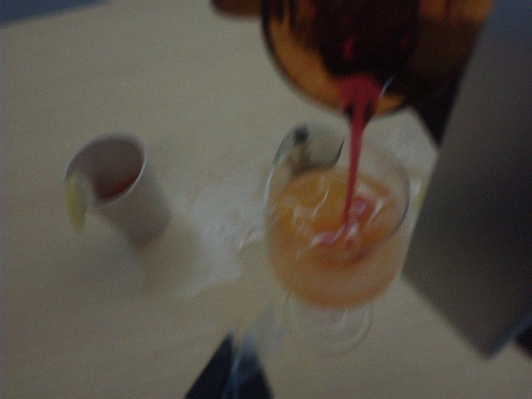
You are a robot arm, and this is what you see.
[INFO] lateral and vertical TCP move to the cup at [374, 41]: Right: 0.036 m, up: 0.067 m.
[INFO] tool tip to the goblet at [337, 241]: 0.106 m.
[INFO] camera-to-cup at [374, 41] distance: 0.103 m.
